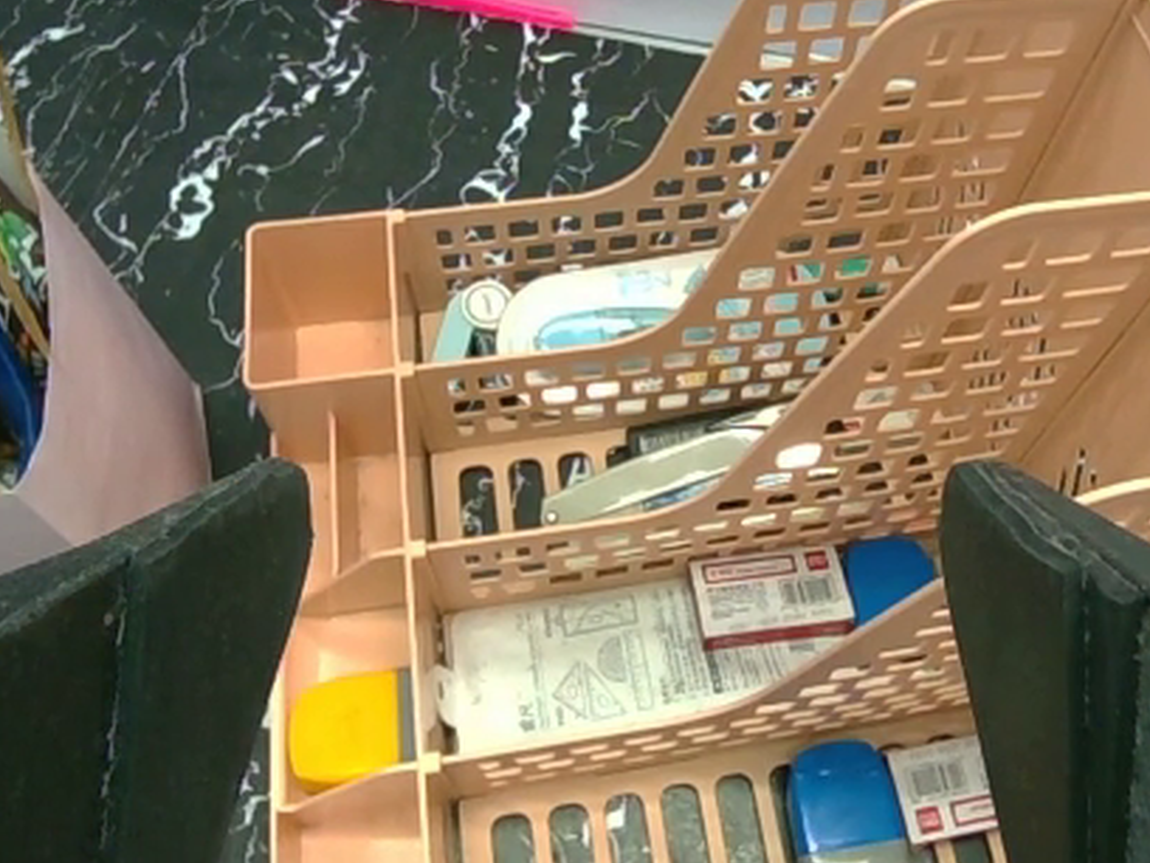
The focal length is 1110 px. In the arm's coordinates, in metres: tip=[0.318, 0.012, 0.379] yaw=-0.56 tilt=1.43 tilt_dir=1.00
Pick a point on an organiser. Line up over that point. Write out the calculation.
Organiser: pixel (1002, 246)
Where the gripper would land: (609, 853)
Error right in the image ≈ 0.106 m
Error up in the image ≈ 0.122 m
Image right, in the arm's axes = (cos(yaw), sin(yaw)) = (cos(-0.56), sin(-0.56)) = (0.847, -0.531)
Image up, in the arm's axes = (-sin(yaw), cos(yaw)) = (0.531, 0.847)
Move = error right × image right + error up × image up = 0.106 × (0.847, -0.531) + 0.122 × (0.531, 0.847) = (0.155, 0.047) m
Target = tip + move = (0.318, 0.012) + (0.155, 0.047) = (0.473, 0.059) m
Length of the move = √(0.155² + 0.047²) = 0.162 m
Lined up before the move (within 0.02 m)? 0.162 ≥ 0.02, so no
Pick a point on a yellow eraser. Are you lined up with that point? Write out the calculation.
Yellow eraser: pixel (350, 717)
Where the gripper would land: (609, 853)
Error right in the image ≈ -0.101 m
Error up in the image ≈ 0.043 m
Image right, in the arm's axes = (cos(yaw), sin(yaw)) = (cos(-0.56), sin(-0.56)) = (0.847, -0.531)
Image up, in the arm's axes = (-sin(yaw), cos(yaw)) = (0.531, 0.847)
Move = error right × image right + error up × image up = -0.101 × (0.847, -0.531) + 0.043 × (0.531, 0.847) = (-0.063, 0.090) m
Target = tip + move = (0.318, 0.012) + (-0.063, 0.090) = (0.255, 0.102) m
Length of the move = √((-0.063)² + 0.090²) = 0.110 m
Lined up (within 0.02 m)? 0.110 ≥ 0.02, so no
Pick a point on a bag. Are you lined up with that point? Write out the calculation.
Bag: pixel (125, 449)
Where the gripper would land: (609, 853)
Error right in the image ≈ -0.171 m
Error up in the image ≈ 0.111 m
Image right, in the arm's axes = (cos(yaw), sin(yaw)) = (cos(-0.56), sin(-0.56)) = (0.847, -0.531)
Image up, in the arm's axes = (-sin(yaw), cos(yaw)) = (0.531, 0.847)
Move = error right × image right + error up × image up = -0.171 × (0.847, -0.531) + 0.111 × (0.531, 0.847) = (-0.086, 0.185) m
Target = tip + move = (0.318, 0.012) + (-0.086, 0.185) = (0.232, 0.197) m
Length of the move = √((-0.086)² + 0.185²) = 0.204 m
Lined up (within 0.02 m)? 0.204 ≥ 0.02, so no
